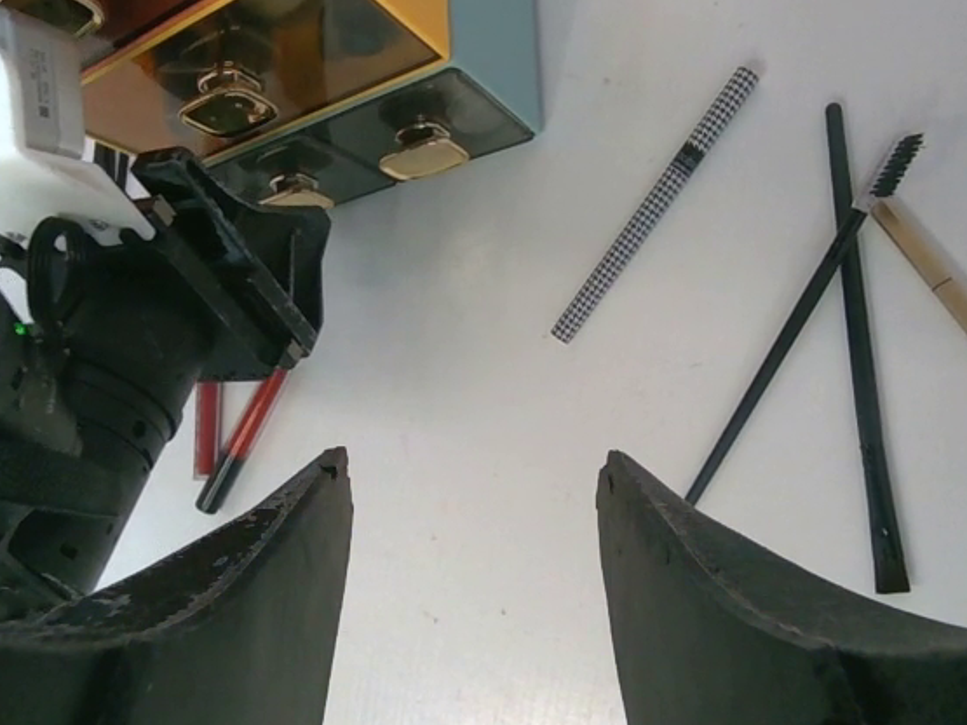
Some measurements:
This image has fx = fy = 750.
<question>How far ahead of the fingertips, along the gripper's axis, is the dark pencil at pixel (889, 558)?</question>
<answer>about 2.6 cm</answer>
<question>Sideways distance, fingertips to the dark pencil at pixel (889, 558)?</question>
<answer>13.5 cm right</answer>
